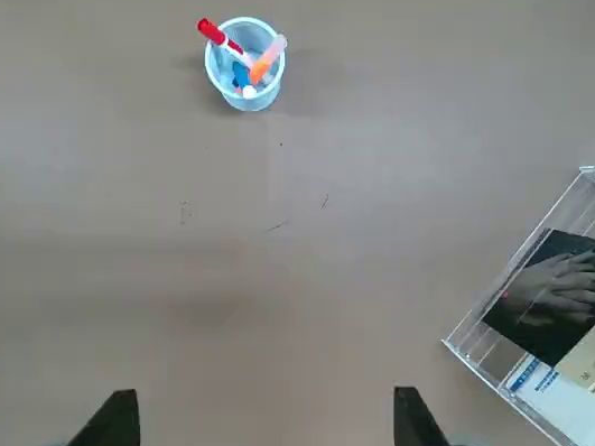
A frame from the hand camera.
> The spot at pixel (303, 84) or the pen cup at (243, 61): which one is nearer the camera? Reply in plain English.
Out of the spot at pixel (303, 84) and the pen cup at (243, 61), closest to the camera is the pen cup at (243, 61).
> Work out how far the book at (558, 295) is from the camera's viewpoint. In millimetres, please. Reply in plain English.
The book at (558, 295) sits 527mm from the camera.
> distance the pen cup at (243, 61) and the book at (558, 295)
In millimetres, please. Reply in plain English.
In the real scene, the pen cup at (243, 61) and the book at (558, 295) are separated by 473mm, point to point.
> Give me the direct distance from the spot at pixel (160, 154) to the spot at pixel (303, 84). In millimetres, please. Reply in plain English.
The straight-line distance between the spot at pixel (160, 154) and the spot at pixel (303, 84) is 215mm.
> depth of the spot at pixel (160, 154)
In millimetres, please. Reply in plain English.
The depth at the spot at pixel (160, 154) is 595mm.
